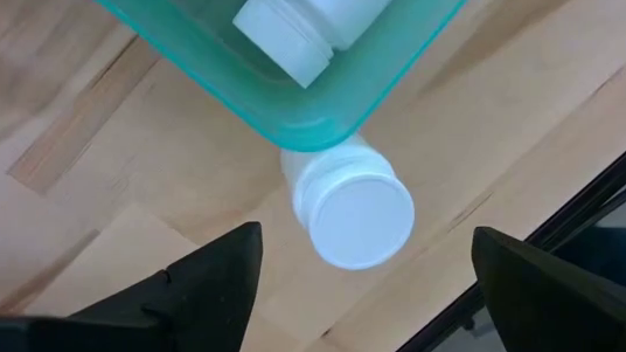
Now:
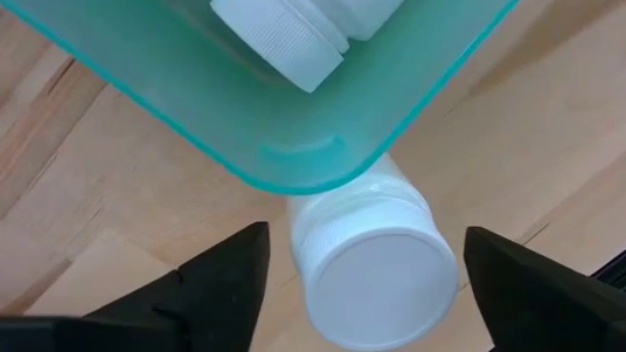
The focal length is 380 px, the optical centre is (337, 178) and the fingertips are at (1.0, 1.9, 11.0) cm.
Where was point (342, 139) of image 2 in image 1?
[331, 118]
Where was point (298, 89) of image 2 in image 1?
[297, 85]
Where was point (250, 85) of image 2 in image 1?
[260, 85]
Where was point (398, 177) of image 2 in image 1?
[369, 147]
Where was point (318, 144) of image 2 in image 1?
[313, 122]
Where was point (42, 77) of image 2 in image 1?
[86, 77]
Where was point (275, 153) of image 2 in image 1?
[283, 125]
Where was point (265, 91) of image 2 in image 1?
[272, 89]
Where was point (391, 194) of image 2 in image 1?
[365, 157]
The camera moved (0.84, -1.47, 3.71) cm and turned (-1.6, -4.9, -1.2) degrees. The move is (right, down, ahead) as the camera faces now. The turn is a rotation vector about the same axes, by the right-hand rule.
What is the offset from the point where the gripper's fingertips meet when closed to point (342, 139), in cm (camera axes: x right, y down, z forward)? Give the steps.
In image 1: (331, 118)
Lens distortion: small
Corrected for the turn = (331, 118) rotated by (1.6, 4.9, 1.2) degrees = (365, 107)
Parallax in y = 107 - 139 = -32 px
Pixels from centre = 107 - 178 = -71 px
Depth = (focal length * move down - pixels from centre * move ahead) / parallax = (380 * (-1.47) - (-71) * 3.71) / (-32) = (-558.6 - (-263.41)) / (-32) = -295.19 / (-32) = 9.2 cm
Right of the camera = (x - centre x) * depth / focal length = (342 - 337) * 9.2 / 380 = 0.1 cm
Down from the camera = (y - centre y) * depth / focal length = (139 - 178) * 9.2 / 380 = -0.9 cm
From the fingertips = (right, down, depth) - fingertips = (0.1, -0.9, 9.2) - (1.0, 1.9, 11.0) = (-0.9, -2.8, -1.8) cm
Between the fingers? no
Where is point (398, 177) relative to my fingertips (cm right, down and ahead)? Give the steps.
In image 1: (369, 147)
Lens distortion: small
Corrected for the turn = (369, 147) rotated by (1.6, 4.9, 1.2) degrees = (403, 137)
Parallax in y = 137 - 177 = -40 px
Pixels from centre = 137 - 178 = -41 px
Depth = (focal length * move down - pixels from centre * move ahead) / parallax = (380 * (-1.47) - (-41) * 3.71) / (-40) = (-558.6 - (-152.11)) / (-40) = -406.49 / (-40) = 10.2 cm
Right of the camera = (x - centre x) * depth / focal length = (398 - 337) * 10.2 / 380 = 1.6 cm
Down from the camera = (y - centre y) * depth / focal length = (177 - 178) * 10.2 / 380 = 0.0 cm
From the fingertips = (right, down, depth) - fingertips = (1.6, 0.0, 10.2) - (1.0, 1.9, 11.0) = (0.6, -1.9, -0.8) cm
Between the fingers? no
